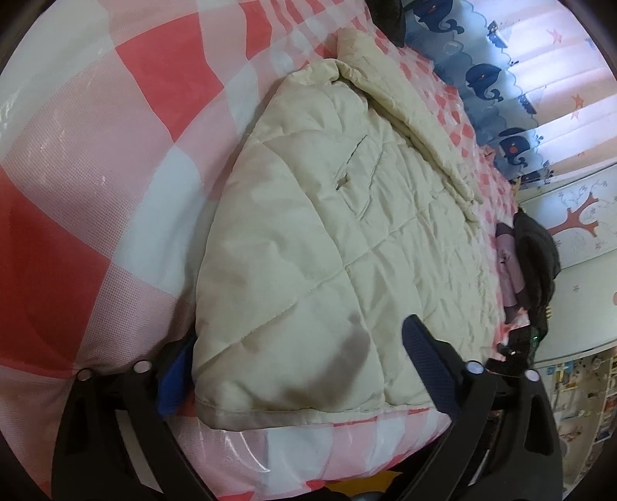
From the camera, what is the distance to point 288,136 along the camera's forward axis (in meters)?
0.140

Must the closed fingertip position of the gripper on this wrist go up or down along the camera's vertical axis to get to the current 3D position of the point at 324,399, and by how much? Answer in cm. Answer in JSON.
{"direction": "down", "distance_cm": 3.6}

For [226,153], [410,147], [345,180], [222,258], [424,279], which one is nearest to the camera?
[222,258]

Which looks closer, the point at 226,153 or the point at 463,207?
the point at 226,153

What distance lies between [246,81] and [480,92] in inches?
49.24

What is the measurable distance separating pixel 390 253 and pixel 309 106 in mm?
135

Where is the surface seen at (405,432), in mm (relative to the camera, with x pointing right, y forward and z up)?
(98, 169, -178)

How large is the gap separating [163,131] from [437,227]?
0.293 metres

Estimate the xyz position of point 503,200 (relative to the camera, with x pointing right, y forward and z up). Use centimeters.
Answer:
(103.5, 91.1, 26.8)

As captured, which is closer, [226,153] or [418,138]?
[226,153]

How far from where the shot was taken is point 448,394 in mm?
62

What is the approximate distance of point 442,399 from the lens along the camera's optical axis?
6.4 centimetres

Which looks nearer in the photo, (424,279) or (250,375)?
(250,375)

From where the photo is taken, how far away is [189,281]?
0.097 meters

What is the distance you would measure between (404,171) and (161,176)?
260 millimetres

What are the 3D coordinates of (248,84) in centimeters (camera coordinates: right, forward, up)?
(-4.2, 13.6, 12.0)

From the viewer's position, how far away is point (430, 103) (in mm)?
563

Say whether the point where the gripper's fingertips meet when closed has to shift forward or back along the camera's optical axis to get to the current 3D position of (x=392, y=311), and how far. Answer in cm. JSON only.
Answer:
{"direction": "forward", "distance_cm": 3.0}

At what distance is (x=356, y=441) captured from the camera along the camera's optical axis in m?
0.135

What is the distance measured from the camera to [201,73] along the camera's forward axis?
9.1 cm

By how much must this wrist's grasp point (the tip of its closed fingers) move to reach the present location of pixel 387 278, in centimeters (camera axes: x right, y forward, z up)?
(5.9, 3.7, 1.5)

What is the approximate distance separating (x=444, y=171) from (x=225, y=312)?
0.432 meters

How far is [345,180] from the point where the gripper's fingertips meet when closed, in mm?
103

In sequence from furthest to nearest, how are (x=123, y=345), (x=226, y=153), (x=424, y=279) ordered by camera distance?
(x=424, y=279)
(x=226, y=153)
(x=123, y=345)

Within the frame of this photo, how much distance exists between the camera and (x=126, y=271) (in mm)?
65

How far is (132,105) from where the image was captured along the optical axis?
2.23 inches

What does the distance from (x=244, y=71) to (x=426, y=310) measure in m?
0.260
